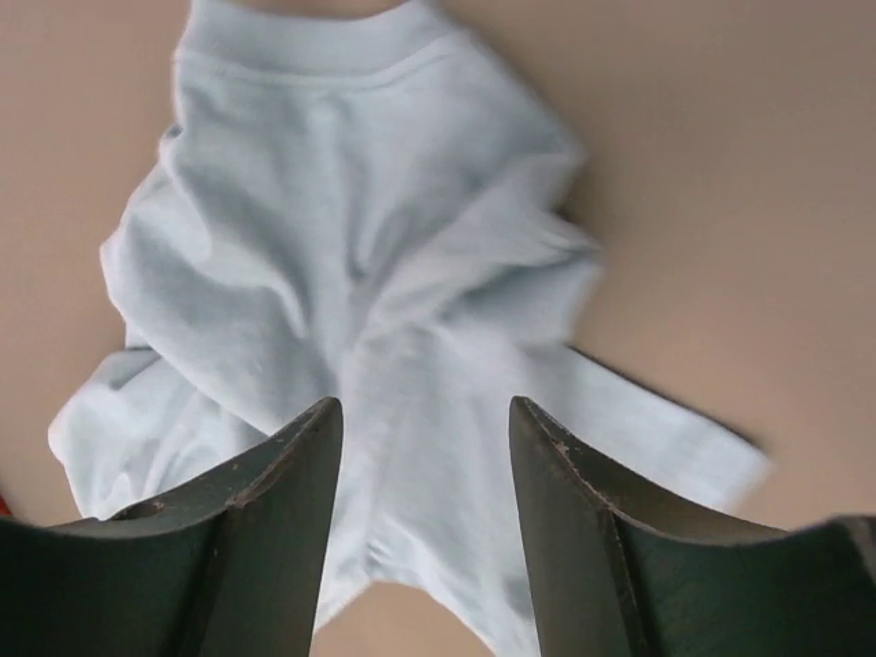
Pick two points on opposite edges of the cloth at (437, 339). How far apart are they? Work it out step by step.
Physical size ≈ 30.3 cm
Edge pixels: (120, 223), (766, 461)
Size in pixels = √((766 - 120)² + (461 - 223)²) = 688 px
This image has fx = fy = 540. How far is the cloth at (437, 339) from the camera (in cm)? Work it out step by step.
Distance from the camera = focal length × physical size / size in pixels = 540 × 30.3 / 688 = 23.8 cm
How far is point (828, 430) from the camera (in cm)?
19.3
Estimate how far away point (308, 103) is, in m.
0.247
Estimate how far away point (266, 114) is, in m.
0.251
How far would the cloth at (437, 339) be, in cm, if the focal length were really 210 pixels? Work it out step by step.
Distance from the camera = focal length × physical size / size in pixels = 210 × 30.3 / 688 = 9.2 cm
